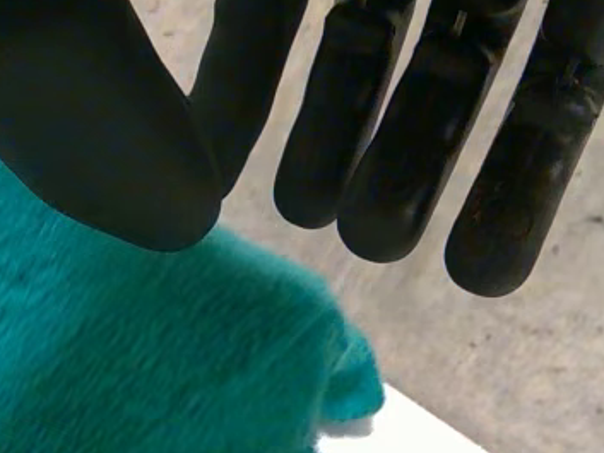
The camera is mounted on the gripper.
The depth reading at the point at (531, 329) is 447mm.
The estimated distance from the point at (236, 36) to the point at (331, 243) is 378mm.
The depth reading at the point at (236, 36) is 142mm.
